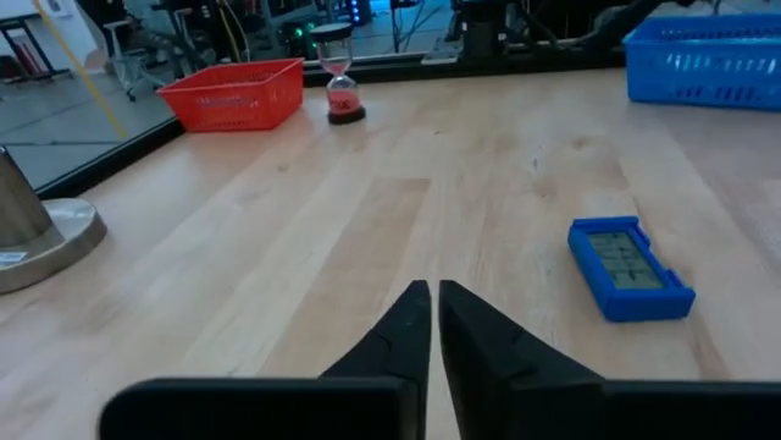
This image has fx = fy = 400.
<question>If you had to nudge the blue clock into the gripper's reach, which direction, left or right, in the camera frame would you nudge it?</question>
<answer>left</answer>
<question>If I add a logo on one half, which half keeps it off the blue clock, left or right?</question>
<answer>left</answer>
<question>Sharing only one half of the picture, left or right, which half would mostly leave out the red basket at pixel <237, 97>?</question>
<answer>right</answer>
